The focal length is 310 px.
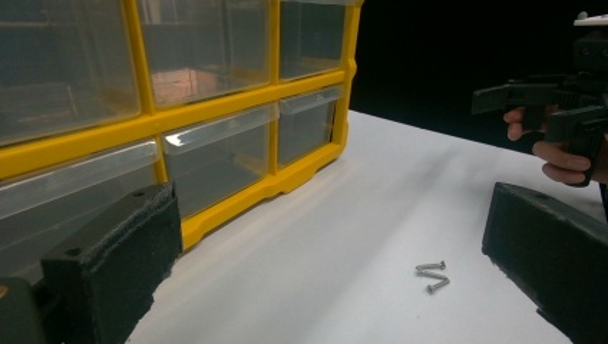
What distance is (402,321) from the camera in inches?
8.67

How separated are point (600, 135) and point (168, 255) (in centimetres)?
37.6

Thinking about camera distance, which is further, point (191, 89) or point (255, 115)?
point (255, 115)

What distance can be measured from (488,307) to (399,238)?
0.289 feet

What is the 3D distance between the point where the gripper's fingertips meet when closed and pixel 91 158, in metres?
0.148

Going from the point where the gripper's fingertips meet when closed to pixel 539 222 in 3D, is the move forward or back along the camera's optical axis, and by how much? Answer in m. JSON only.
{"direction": "back", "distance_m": 0.048}

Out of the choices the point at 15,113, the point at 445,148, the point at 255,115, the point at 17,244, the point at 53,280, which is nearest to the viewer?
the point at 53,280

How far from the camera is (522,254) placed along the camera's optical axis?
6.9 cm

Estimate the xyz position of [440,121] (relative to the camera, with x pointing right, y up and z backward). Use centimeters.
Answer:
(24.9, 9.3, -56.5)

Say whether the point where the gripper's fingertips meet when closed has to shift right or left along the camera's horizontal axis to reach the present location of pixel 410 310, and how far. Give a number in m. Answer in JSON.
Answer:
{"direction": "right", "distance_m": 0.069}

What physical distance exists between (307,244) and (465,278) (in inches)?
5.34

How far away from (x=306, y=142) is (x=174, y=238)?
293 mm

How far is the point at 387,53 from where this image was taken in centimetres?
58.0

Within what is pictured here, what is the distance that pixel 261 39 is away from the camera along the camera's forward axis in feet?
0.850

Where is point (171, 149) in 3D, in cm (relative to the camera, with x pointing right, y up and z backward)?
(-9.1, 1.5, -21.4)

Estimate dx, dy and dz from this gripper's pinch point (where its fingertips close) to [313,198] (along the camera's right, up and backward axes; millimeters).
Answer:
(1, -22, -231)

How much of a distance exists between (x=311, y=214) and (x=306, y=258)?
0.063 m

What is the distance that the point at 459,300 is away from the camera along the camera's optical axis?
239 millimetres

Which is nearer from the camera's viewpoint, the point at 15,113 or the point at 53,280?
the point at 53,280

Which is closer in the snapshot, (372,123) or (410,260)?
(410,260)

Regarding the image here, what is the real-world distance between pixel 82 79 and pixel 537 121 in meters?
0.410

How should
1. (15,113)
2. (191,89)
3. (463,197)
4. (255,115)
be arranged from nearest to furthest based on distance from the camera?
(15,113)
(191,89)
(255,115)
(463,197)

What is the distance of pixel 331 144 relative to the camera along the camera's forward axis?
1.357ft

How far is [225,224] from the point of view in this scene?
29.8cm

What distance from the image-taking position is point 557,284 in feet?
0.201

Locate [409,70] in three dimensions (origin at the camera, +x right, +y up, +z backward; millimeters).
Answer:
(193, 186, -569)

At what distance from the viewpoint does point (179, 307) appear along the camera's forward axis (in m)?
0.218
